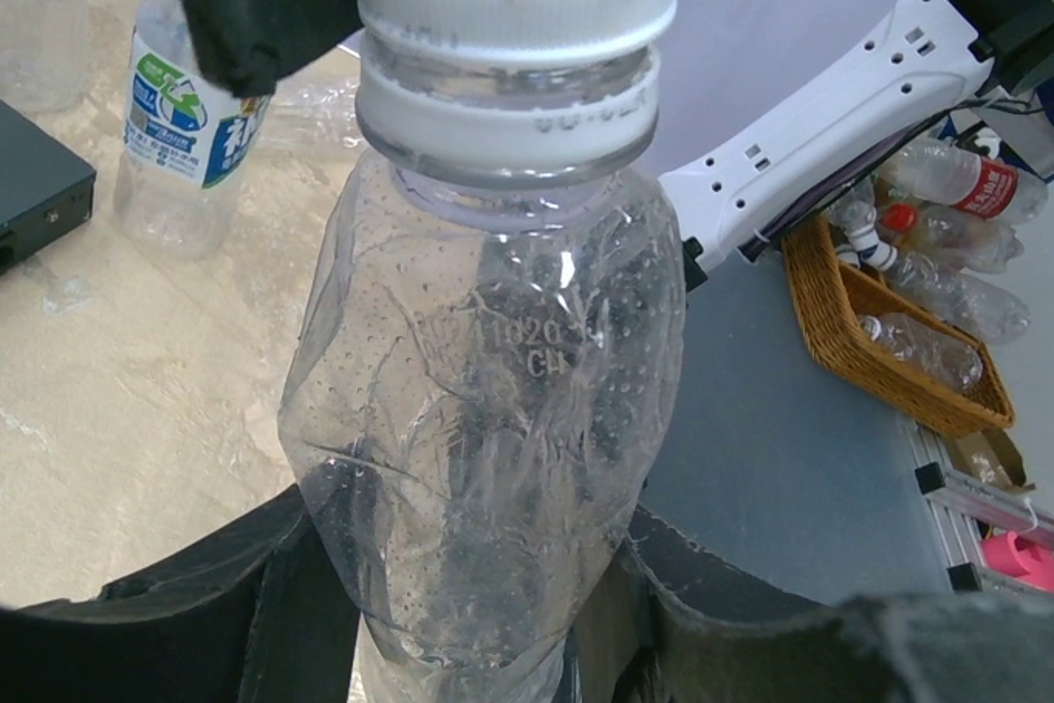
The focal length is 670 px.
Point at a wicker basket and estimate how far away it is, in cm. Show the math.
Pixel: (839, 294)
Edges: (786, 263), (993, 426)
Size in the image = sqrt((993 - 786)**2 + (426 - 263)**2) = 263 px
Real size ~ 30.3 cm
Depth = focal length * real size / size in the image = 670 * 30.3 / 263 = 77.2 cm
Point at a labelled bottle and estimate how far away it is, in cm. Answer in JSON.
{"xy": [192, 127], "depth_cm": 33.9}
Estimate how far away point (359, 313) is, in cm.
8.3
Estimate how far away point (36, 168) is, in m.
0.36
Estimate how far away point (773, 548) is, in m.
0.56
